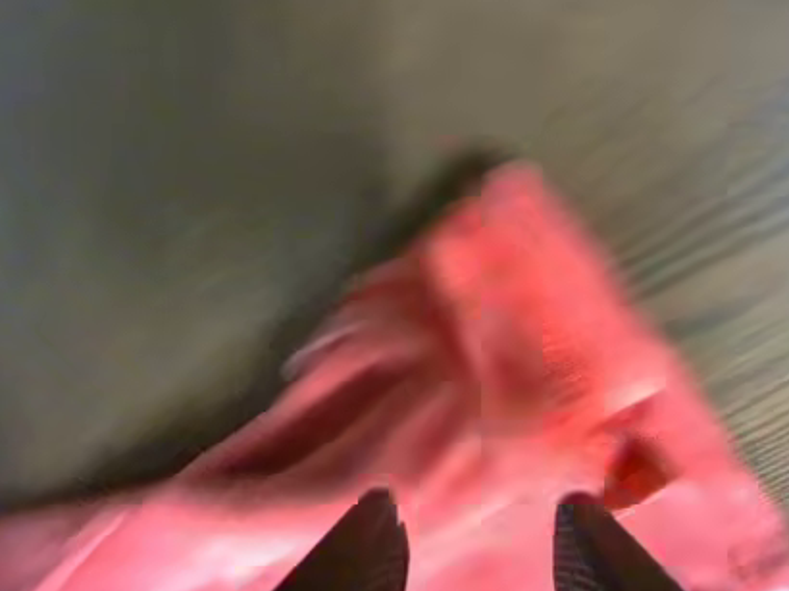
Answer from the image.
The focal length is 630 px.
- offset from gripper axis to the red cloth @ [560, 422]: right by 2.2 centimetres and down by 2.6 centimetres
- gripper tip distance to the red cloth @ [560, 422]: 7.1 centimetres
